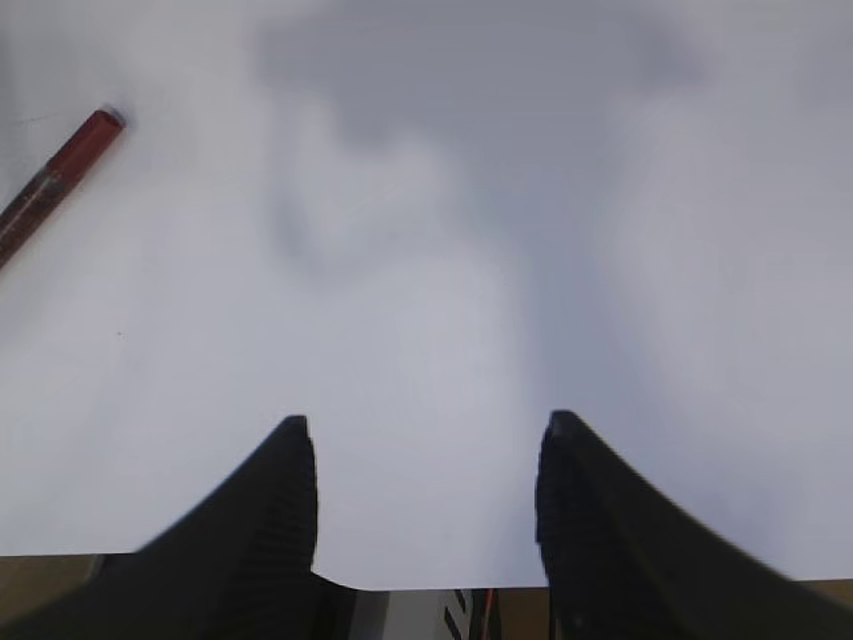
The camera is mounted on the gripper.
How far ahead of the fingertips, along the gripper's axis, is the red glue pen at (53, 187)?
17.7 cm
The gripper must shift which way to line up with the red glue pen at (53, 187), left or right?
left
